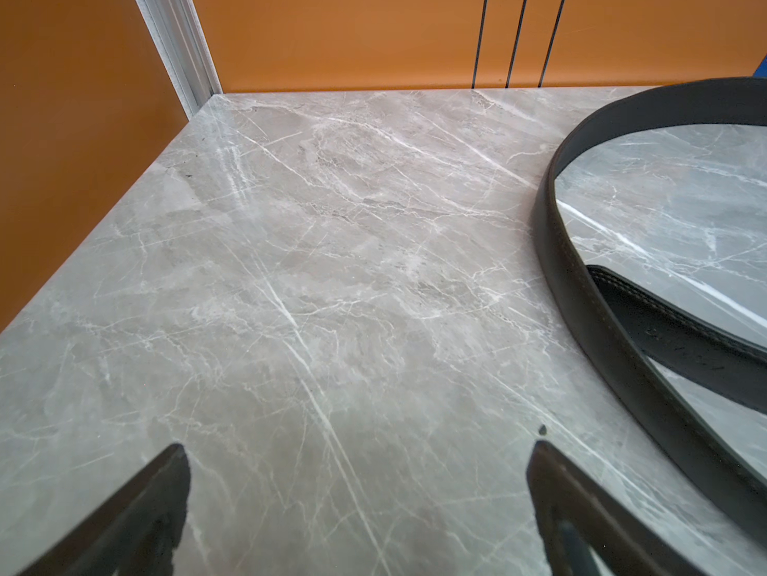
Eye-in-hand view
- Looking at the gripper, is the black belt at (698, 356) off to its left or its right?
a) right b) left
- a) right
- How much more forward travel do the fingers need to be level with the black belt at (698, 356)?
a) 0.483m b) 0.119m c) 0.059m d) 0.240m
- c) 0.059m
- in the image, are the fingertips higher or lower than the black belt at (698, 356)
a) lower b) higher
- a) lower
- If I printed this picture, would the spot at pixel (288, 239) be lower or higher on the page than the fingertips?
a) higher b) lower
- a) higher
